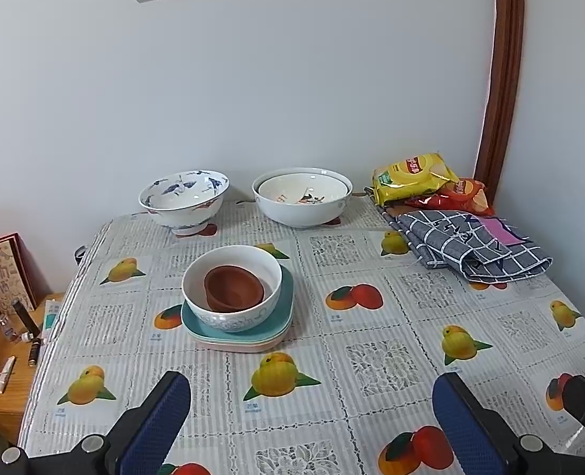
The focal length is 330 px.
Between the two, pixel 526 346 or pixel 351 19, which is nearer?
pixel 526 346

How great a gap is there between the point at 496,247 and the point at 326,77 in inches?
19.19

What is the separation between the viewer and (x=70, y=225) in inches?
26.83

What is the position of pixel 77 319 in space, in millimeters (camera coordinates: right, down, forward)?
(-337, 112, 417)

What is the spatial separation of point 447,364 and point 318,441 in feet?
0.619

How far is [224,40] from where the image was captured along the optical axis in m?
0.568

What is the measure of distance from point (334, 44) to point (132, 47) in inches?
16.37

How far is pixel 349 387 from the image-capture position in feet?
1.091

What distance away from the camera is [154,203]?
2.050 feet

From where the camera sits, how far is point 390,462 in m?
0.251

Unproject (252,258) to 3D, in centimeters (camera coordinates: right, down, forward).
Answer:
(-5.2, 2.7, 42.4)

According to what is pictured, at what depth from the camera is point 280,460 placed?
25.9 cm

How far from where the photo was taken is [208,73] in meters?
0.599

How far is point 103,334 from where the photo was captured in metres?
0.396

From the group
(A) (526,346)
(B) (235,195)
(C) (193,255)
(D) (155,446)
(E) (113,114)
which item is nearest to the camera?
(D) (155,446)

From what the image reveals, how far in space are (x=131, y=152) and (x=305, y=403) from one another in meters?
0.615

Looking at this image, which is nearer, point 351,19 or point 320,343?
point 320,343

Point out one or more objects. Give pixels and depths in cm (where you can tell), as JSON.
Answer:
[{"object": "pale pink plate", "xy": [238, 346], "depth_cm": 36.8}, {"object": "folded checked cloth", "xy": [471, 247]}, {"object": "small brown bowl", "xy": [233, 286], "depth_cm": 39.3}, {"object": "low wooden side table", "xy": [4, 395]}, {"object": "blue-patterned bowl", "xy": [185, 199]}, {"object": "teal plate", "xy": [284, 297], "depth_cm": 40.1}]
